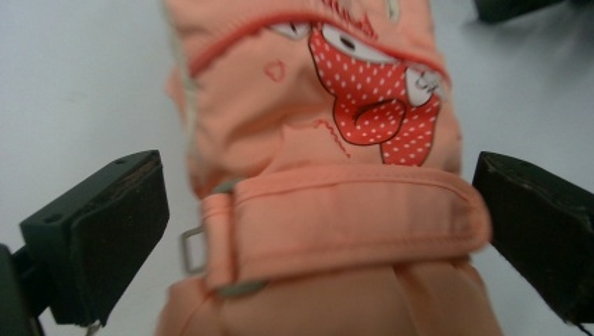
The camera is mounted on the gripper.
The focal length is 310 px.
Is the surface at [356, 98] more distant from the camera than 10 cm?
Nope

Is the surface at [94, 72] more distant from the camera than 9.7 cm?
Yep

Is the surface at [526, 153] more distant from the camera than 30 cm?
Nope

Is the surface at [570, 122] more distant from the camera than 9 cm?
Yep

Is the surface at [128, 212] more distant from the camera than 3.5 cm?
Yep

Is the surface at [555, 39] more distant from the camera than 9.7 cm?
Yep

